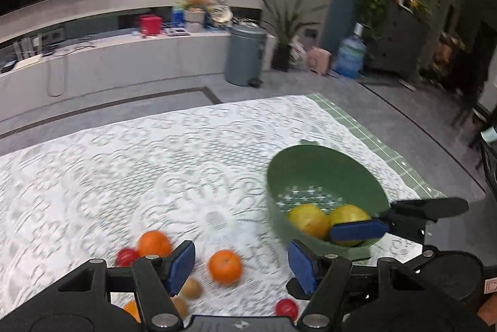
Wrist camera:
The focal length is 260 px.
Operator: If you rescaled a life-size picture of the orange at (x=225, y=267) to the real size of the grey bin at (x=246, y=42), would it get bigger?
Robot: yes
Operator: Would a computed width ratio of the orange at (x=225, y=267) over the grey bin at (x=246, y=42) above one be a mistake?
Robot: yes
